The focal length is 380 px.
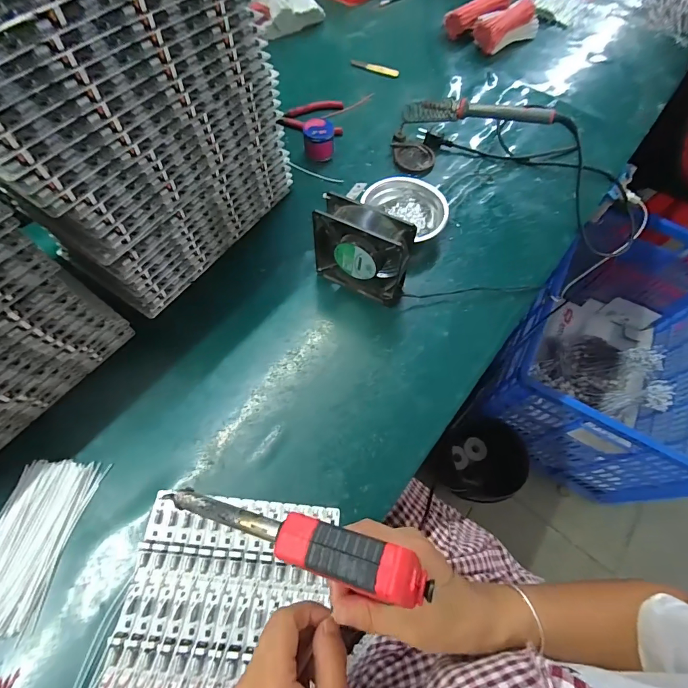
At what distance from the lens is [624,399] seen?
1.091m

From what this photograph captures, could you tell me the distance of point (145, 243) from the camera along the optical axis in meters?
0.438

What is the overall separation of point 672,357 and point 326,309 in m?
1.150

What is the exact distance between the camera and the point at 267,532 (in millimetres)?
246

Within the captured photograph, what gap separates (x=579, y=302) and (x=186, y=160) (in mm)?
1306

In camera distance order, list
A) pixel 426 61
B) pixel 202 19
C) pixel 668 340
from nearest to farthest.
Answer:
pixel 202 19, pixel 426 61, pixel 668 340

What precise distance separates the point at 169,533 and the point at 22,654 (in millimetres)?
149

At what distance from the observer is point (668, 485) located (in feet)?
2.821

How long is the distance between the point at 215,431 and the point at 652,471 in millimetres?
970

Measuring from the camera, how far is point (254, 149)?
509mm

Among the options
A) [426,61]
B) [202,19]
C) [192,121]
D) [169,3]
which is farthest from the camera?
[426,61]

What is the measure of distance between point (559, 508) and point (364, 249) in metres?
1.037

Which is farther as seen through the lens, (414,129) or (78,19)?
(414,129)

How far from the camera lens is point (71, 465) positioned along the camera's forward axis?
41.6 cm

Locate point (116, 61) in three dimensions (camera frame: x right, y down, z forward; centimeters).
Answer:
(-18.9, -23.5, 31.8)

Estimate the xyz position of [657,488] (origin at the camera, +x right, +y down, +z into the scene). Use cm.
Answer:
(72.9, 33.7, 88.8)

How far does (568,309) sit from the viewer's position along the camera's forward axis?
4.299ft

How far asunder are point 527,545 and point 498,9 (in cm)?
127.3

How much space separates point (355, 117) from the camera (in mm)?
704

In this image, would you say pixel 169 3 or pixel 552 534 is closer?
pixel 169 3

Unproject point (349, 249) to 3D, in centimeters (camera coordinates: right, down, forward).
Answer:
(0.6, -11.7, 47.6)

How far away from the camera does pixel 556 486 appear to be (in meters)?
1.105
